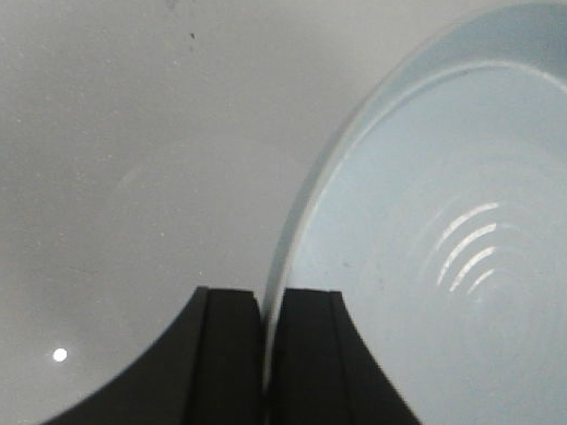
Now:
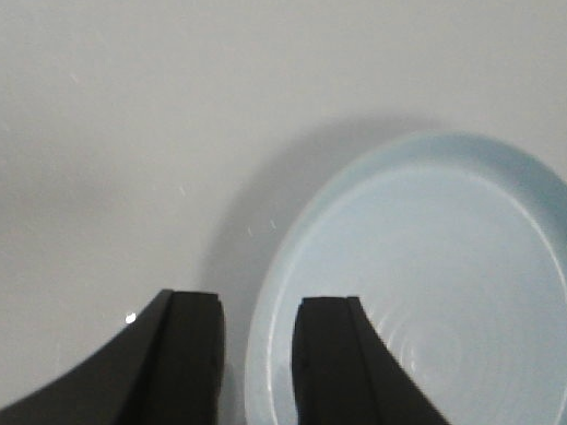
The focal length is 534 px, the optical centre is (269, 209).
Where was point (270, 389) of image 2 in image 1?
hidden
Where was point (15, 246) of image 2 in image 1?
[6, 223]
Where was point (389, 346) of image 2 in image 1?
hidden
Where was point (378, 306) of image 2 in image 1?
hidden
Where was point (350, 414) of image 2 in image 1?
on the gripper
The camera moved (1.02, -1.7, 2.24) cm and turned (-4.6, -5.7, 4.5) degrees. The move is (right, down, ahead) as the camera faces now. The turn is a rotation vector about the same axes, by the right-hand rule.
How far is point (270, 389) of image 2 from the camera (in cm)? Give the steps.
Same point in image 1: hidden, so can't triangulate
Estimated depth ~ 21.6 cm
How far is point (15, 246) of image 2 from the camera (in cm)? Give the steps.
Same point in image 1: (6, 223)
Lens distortion: small
Corrected for the turn = (6, 223) rotated by (4.6, 5.7, -4.5) degrees = (69, 198)
Disparity in x = 69 - 15 = 54 px
Pixels from centre = 69 - 269 = -200 px
Depth = (focal length * move right - pixels from centre * move ahead) / disparity = (534 * 1.02 - (-200) * 2.24) / 54 = (544.68 - (-448)) / 54 = 992.68 / 54 = 18.4 cm
